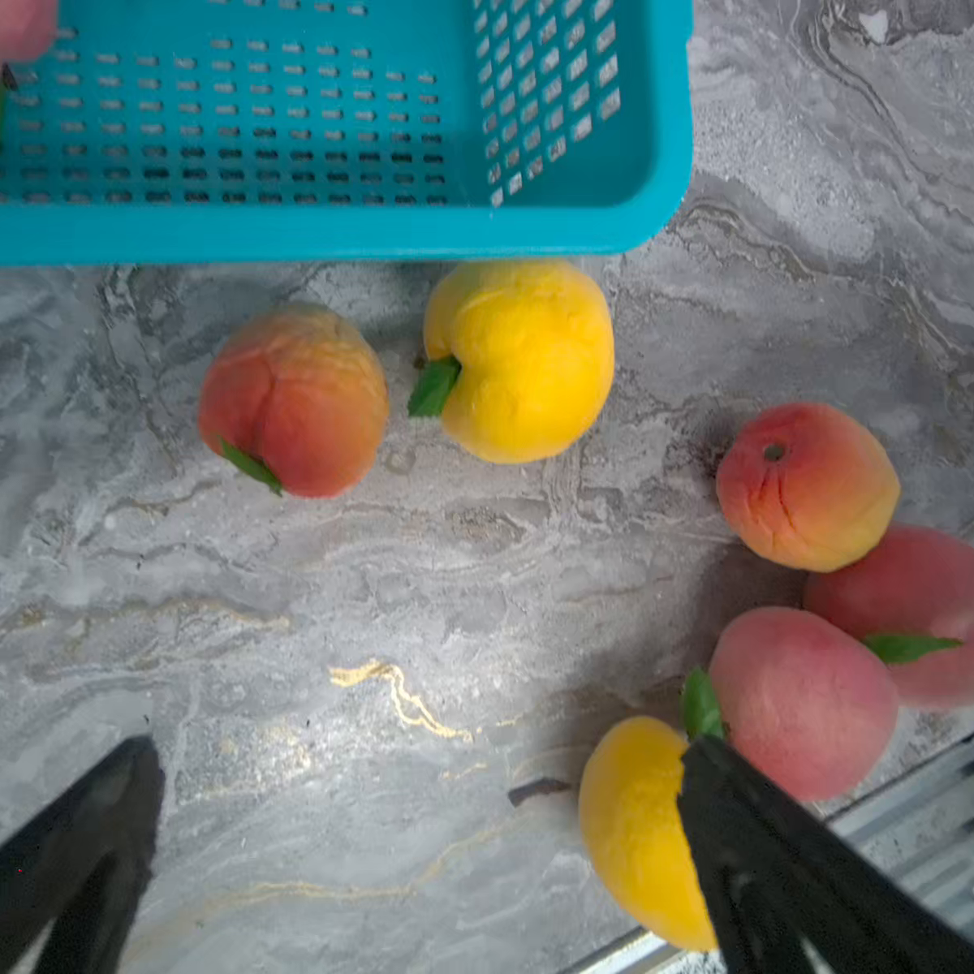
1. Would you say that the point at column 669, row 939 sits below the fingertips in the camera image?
yes
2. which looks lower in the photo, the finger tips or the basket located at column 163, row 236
the finger tips
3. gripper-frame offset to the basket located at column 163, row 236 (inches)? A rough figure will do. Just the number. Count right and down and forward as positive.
-3, -3, +3
